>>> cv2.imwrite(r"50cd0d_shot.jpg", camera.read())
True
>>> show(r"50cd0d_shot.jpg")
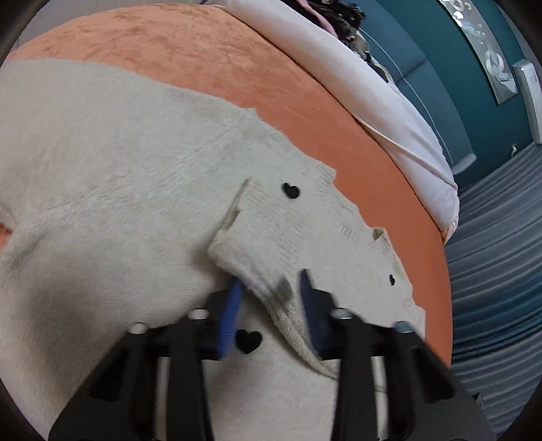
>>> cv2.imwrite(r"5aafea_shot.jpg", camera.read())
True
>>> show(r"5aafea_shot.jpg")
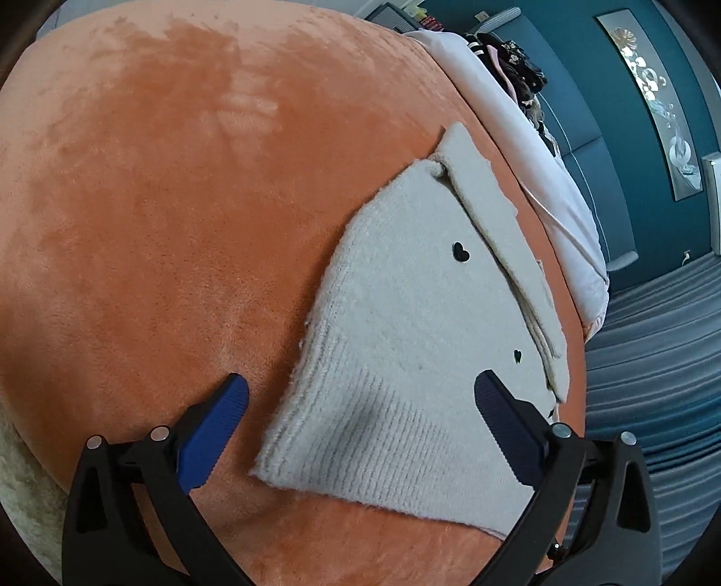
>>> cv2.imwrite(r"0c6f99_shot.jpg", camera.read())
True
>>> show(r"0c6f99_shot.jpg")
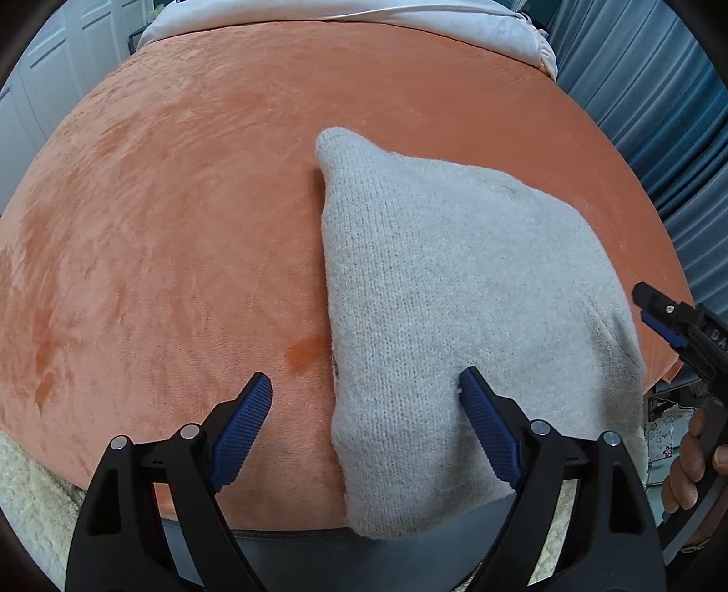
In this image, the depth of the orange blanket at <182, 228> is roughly 19 cm.
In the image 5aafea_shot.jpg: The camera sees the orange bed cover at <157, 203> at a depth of 9 cm.
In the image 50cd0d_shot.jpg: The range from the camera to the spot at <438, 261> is 72 cm.
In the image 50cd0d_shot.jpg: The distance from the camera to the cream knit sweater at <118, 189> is 10 cm.
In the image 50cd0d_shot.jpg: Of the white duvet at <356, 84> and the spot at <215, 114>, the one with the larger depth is the white duvet at <356, 84>.
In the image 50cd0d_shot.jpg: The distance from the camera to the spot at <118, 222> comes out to 9 cm.
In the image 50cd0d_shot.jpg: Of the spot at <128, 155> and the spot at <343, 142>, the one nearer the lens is the spot at <128, 155>.
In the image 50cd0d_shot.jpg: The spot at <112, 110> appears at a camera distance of 10 cm.
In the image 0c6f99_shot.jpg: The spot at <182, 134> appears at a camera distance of 23 cm.
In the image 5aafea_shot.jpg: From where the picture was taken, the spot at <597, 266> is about 104 cm away.
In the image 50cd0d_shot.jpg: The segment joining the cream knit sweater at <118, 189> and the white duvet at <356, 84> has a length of 63 cm.
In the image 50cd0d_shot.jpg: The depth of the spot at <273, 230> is 16 cm.
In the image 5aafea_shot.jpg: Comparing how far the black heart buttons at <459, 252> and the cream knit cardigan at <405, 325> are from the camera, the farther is the black heart buttons.
